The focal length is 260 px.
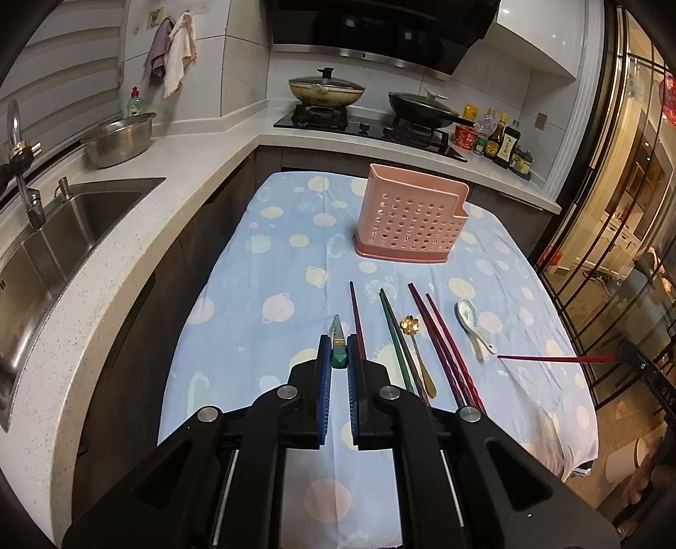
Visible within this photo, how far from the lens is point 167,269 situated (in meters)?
0.380

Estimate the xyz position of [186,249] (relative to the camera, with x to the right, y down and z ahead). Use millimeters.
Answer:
(-297, -48, 445)

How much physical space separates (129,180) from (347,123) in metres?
0.829

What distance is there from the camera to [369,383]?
0.083m

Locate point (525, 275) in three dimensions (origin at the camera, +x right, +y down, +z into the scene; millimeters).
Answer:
(438, 2, 497)

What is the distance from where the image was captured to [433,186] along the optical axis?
1.358ft

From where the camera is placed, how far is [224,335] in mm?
292

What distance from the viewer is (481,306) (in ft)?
1.307

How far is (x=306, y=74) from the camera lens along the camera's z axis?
1022 mm

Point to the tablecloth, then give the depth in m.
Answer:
(262, 296), 0.345 m

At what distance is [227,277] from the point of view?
0.359m

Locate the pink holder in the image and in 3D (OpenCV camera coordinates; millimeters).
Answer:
[412, 220], at (116, -85, 393)

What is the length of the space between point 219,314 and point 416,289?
0.968 ft

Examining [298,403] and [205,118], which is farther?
[205,118]

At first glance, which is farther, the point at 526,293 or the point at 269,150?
the point at 269,150

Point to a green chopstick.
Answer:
[338,342]

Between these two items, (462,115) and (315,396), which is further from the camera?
(462,115)

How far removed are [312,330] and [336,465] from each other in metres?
0.167

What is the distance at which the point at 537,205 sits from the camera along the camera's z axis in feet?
2.821

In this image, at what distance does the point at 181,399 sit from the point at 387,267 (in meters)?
0.359
